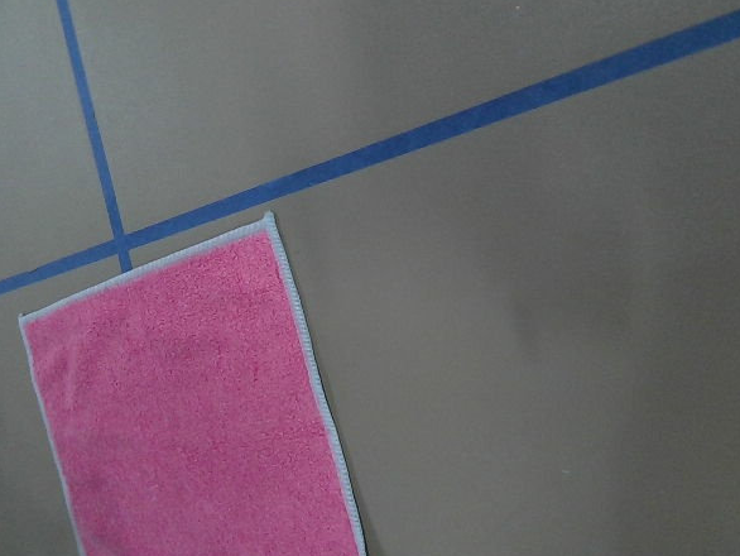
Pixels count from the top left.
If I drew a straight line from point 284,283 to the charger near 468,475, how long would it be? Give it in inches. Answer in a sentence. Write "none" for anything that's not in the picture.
none
